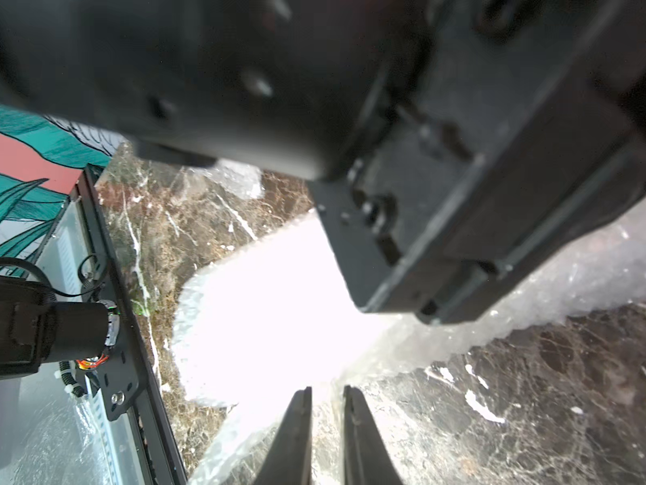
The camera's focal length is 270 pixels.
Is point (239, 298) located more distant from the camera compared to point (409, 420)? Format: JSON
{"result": false}

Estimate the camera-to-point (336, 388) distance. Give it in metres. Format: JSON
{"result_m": 0.136}

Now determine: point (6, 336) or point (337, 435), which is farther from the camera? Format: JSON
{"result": "point (6, 336)"}

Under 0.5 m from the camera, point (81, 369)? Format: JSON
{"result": true}

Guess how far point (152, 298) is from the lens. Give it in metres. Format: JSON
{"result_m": 0.316}

